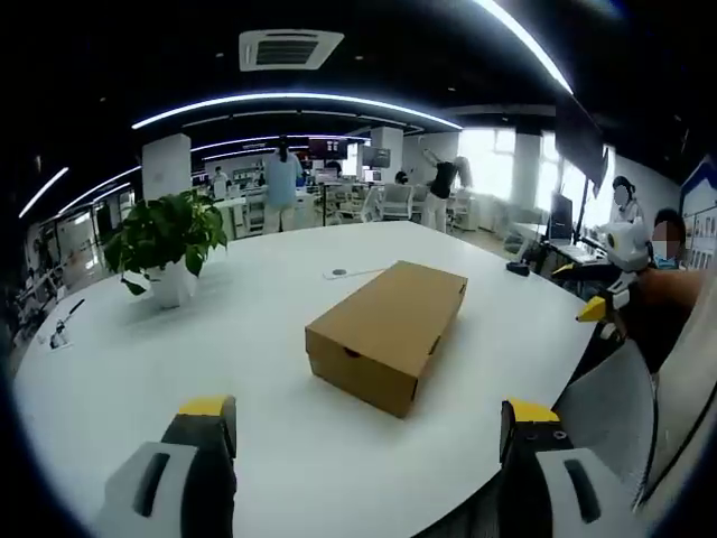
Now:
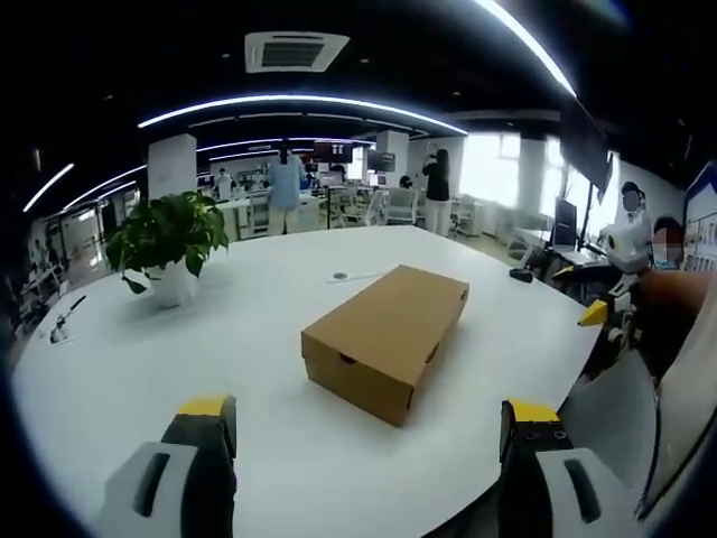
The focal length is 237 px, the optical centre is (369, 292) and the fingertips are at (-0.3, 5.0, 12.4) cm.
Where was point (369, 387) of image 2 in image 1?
[373, 380]
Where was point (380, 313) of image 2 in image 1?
[382, 307]
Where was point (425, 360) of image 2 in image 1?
[427, 352]
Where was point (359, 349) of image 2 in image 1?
[363, 343]
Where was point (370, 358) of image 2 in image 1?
[374, 351]
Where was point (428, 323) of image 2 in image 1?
[429, 317]
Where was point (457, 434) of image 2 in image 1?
[459, 425]
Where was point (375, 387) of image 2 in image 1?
[380, 379]
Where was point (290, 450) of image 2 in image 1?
[296, 444]
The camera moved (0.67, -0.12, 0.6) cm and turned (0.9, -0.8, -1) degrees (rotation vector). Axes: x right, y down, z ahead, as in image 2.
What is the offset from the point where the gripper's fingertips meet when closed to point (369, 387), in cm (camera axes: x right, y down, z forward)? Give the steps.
In image 1: (373, 380)
Lens distortion: small
With the camera's turn undone = (373, 380) rotated by (-0.9, 0.8, 1) degrees = (375, 384)
Shift in x = 375 - 369 = 6 px, too small to triangulate
Depth by eye ≈ 25.9 cm
Right of the camera ≈ 0.0 cm
Down from the camera ≈ 11.1 cm
Offset = (right, down, depth) - fingertips = (0.0, 11.1, 25.9) - (-0.3, 5.0, 12.4) = (0.3, 6.1, 13.5) cm
Between the fingers? no
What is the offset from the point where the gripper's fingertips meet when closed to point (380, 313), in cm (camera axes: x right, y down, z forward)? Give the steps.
In image 1: (382, 307)
Lens distortion: small
With the camera's turn undone = (382, 307) rotated by (-0.9, 0.8, 1) degrees = (385, 311)
Shift in x = 385 - 380 = 5 px, too small to triangulate
Depth by eye ≈ 34.1 cm
Right of the camera = (x - centre x) × depth / focal length = (380 - 369) × 34.1 / 237 = 1.6 cm
Down from the camera = (y - centre y) × depth / focal length = (313 - 292) × 34.1 / 237 = 3.0 cm
Offset = (right, down, depth) - fingertips = (1.6, 3.0, 34.1) - (-0.3, 5.0, 12.4) = (1.9, -2.0, 21.7) cm
Between the fingers? no
